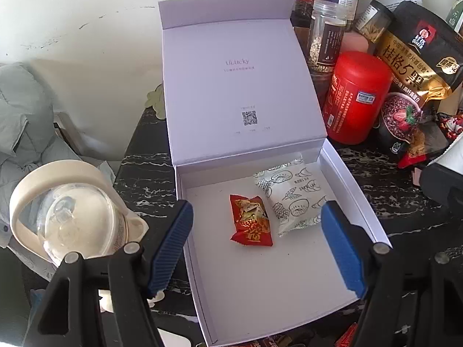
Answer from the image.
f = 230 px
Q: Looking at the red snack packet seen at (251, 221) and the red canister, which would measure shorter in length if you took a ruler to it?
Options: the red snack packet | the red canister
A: the red snack packet
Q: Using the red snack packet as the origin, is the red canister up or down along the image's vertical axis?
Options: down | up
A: up
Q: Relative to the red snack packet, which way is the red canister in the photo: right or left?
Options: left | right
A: right
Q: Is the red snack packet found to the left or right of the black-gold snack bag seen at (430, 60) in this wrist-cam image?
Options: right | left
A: left
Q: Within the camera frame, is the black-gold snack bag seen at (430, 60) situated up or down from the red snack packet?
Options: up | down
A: up
